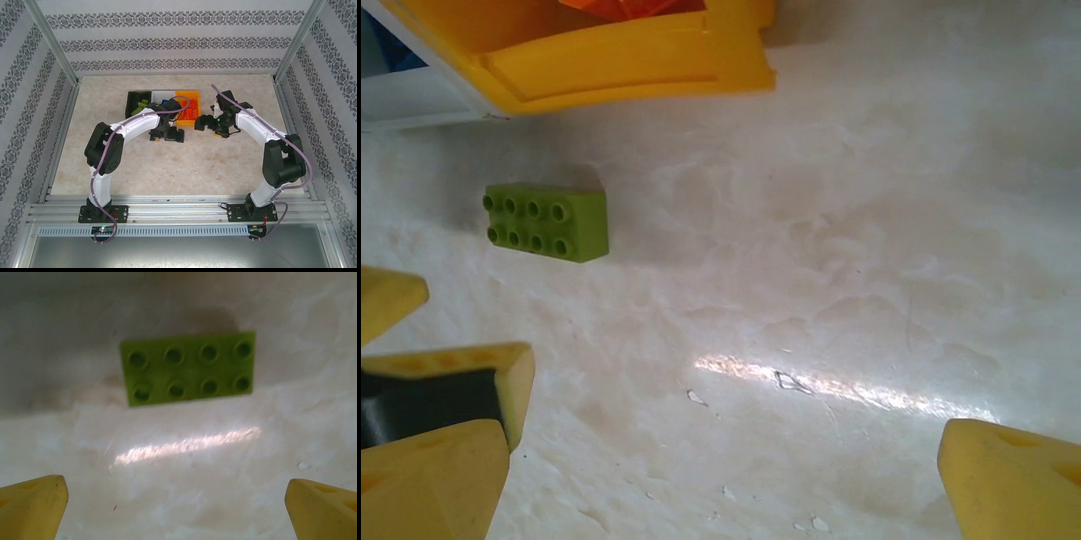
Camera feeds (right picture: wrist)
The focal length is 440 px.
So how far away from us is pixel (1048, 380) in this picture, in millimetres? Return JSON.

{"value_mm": 146}

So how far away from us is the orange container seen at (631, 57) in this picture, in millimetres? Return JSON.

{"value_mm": 142}

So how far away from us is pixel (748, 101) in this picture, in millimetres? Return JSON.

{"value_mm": 169}

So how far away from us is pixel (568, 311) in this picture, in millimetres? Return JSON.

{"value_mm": 247}

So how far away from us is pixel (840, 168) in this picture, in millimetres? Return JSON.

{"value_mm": 159}

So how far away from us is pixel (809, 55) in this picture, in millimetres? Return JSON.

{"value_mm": 154}

